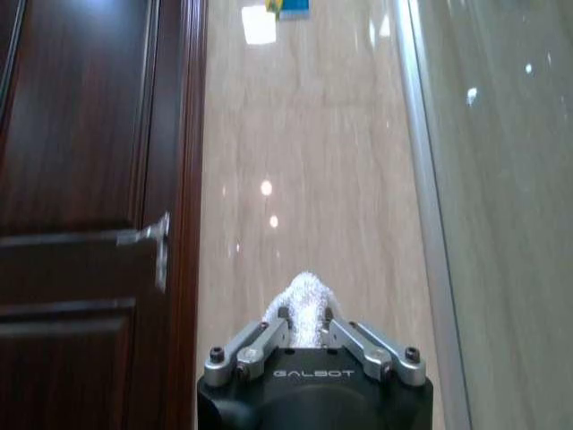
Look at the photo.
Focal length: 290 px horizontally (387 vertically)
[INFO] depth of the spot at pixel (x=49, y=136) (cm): 84.3
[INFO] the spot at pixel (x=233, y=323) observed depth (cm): 62.6
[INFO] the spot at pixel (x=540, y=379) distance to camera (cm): 59.1
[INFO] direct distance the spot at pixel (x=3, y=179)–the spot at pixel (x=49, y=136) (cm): 14.6
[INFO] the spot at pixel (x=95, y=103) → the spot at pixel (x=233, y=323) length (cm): 67.5
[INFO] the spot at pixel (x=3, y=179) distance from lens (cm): 81.2
